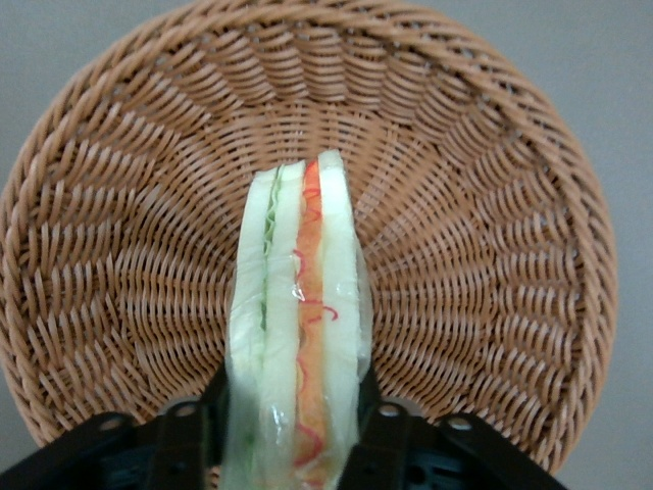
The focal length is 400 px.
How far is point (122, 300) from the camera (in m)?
0.229
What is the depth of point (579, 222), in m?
0.172
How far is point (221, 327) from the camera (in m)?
0.228
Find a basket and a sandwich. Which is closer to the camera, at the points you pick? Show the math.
Basket: at (489, 234), depth ~ 21.9 cm
Sandwich: at (298, 337), depth ~ 13.7 cm
Compare the depths: 13.7 < 21.9
Closer to the camera: sandwich
